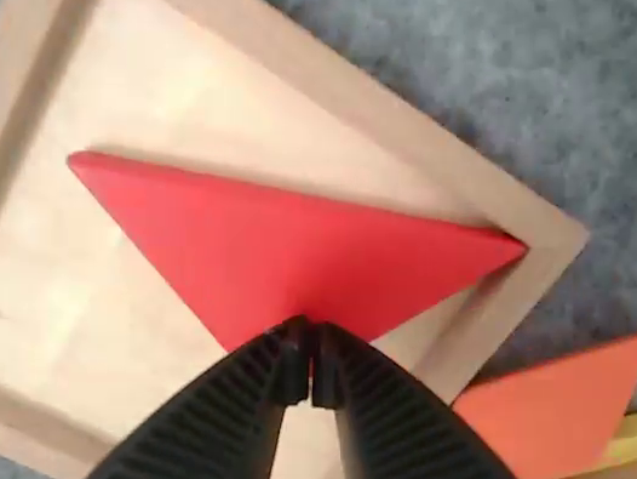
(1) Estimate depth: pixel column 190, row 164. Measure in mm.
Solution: 119 millimetres.
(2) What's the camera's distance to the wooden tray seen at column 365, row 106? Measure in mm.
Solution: 107 millimetres.
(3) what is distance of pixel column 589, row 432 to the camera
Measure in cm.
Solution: 12.9 centimetres.
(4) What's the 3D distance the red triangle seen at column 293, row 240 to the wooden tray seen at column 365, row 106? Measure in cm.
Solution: 3.1 centimetres.
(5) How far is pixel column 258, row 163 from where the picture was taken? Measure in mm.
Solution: 118 millimetres.
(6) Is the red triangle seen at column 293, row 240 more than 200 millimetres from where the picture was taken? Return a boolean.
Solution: False
